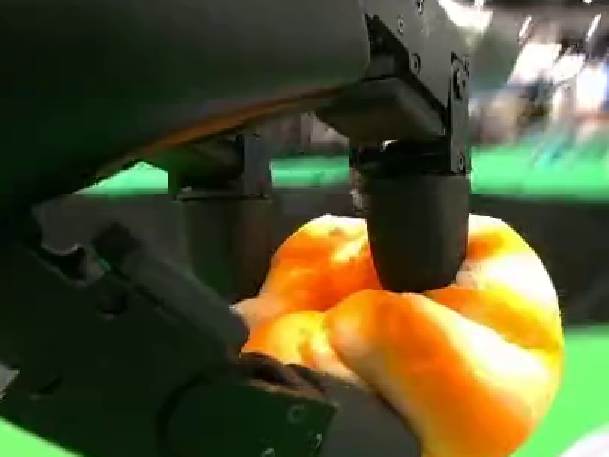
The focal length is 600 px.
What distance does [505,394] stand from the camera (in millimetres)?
114

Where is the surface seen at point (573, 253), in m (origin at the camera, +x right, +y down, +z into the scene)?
(0.394, 0.036, 0.828)

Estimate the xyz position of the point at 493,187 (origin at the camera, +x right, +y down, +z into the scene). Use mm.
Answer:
(275, -61, 839)

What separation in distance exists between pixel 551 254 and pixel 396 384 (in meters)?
0.799

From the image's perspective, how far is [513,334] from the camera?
0.404 ft

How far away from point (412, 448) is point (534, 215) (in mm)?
783

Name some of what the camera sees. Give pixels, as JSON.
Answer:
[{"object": "bread", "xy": [471, 378]}]

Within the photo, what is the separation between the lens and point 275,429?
0.301 feet

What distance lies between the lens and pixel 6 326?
3.06 inches

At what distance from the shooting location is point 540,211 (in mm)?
826

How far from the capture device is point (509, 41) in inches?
57.23

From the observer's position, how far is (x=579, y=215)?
2.683ft

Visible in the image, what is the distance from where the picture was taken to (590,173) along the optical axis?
823mm

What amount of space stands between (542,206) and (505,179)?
0.215 ft
